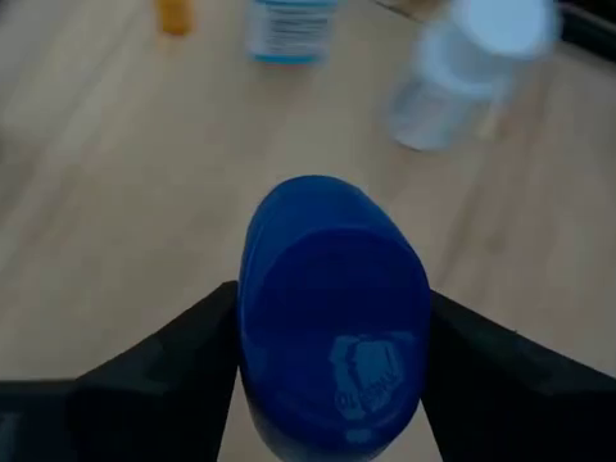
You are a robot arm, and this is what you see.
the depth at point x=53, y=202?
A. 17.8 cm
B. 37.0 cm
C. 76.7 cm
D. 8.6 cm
B
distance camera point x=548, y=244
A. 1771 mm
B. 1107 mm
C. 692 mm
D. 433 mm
D
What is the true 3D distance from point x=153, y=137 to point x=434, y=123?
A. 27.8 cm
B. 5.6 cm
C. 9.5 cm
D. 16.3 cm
D
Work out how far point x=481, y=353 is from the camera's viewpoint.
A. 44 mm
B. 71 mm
B
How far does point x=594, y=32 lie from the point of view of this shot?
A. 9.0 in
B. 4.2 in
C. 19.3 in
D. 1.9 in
C
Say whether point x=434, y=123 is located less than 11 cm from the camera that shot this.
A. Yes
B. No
B
